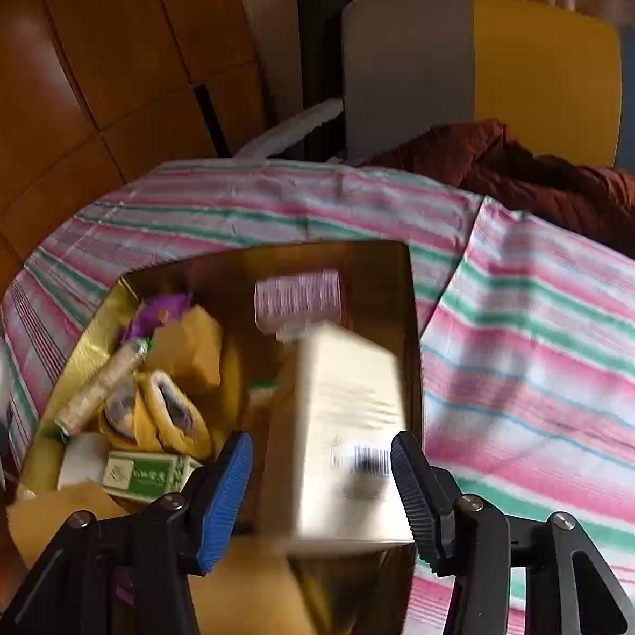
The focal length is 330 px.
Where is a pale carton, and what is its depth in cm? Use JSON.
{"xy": [349, 432], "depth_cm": 12.7}
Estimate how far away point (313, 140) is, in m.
0.857
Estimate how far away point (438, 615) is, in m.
0.124
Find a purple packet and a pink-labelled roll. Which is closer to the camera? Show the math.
Purple packet: at (158, 311), depth ≈ 26.3 cm
Pink-labelled roll: at (299, 296), depth ≈ 22.9 cm
Compare the depths: 22.9 < 26.3
Closer to the camera: pink-labelled roll
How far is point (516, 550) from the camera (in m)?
0.061
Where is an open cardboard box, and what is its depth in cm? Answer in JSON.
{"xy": [376, 276], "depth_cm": 24.5}
